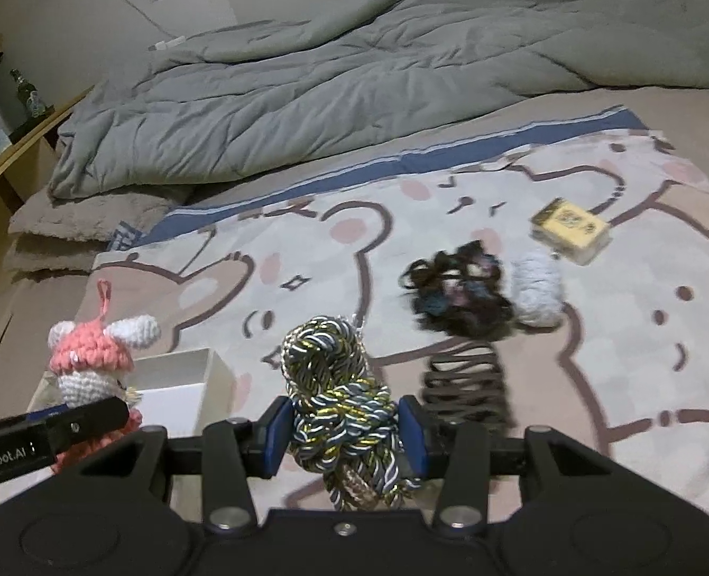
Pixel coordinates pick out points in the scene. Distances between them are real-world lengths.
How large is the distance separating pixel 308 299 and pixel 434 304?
0.146m

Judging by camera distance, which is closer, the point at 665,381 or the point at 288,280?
the point at 665,381

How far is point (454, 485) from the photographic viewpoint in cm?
6.3

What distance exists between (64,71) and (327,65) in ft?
3.311

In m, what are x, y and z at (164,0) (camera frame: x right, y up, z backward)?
(-0.566, 0.883, -0.852)

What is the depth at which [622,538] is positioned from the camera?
0.041 meters

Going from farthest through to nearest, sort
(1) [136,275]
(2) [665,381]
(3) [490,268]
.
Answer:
(1) [136,275] > (3) [490,268] > (2) [665,381]

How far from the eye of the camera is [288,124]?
655mm

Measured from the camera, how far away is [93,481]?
5.5 centimetres

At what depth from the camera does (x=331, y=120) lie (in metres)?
0.648

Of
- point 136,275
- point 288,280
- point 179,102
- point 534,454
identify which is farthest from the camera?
point 179,102

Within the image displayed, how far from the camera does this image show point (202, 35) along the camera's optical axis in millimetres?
846

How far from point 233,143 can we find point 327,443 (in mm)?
663

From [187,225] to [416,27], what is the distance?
2.069 feet

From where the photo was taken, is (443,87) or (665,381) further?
(443,87)

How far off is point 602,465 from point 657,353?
10.63 inches

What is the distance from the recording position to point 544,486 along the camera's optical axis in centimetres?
5.9

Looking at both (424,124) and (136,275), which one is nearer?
(136,275)

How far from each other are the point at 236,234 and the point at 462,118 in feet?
1.397

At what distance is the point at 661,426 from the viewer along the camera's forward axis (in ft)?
0.689

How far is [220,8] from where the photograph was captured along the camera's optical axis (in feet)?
2.958

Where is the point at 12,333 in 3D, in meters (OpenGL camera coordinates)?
(-0.740, -0.088, -0.608)

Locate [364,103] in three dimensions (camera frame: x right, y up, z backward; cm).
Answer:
(1.8, 32.3, -63.8)
